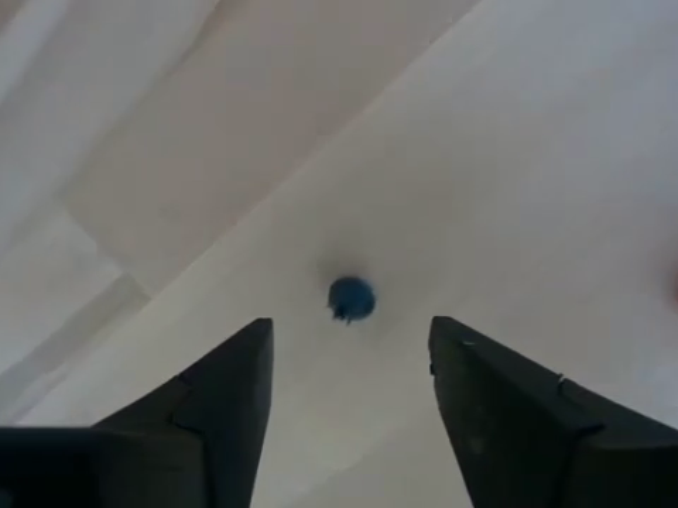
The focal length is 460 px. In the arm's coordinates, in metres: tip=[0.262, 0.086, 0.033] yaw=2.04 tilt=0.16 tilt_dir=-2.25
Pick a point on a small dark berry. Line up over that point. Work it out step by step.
Small dark berry: at (352, 298)
Where the gripper would land: (337, 294)
Error right in the image ≈ 0.004 m
Error up in the image ≈ -0.001 m
Image right, in the arm's axes = (cos(yaw), sin(yaw)) = (cos(2.04), sin(2.04)) = (-0.452, 0.892)
Image up, in the arm's axes = (-sin(yaw), cos(yaw)) = (-0.892, -0.452)
Move = error right × image right + error up × image up = 0.004 × (-0.452, 0.892) + (-0.001) × (-0.892, -0.452) = (-0.001, 0.004) m
New position = tip + move = (0.262, 0.086) + (-0.001, 0.004) = (0.261, 0.090) m
Length of the move = √((-0.001)² + 0.004²) = 0.004 m
Already lined up (within 0.02 m)? 0.004 < 0.02, so yes
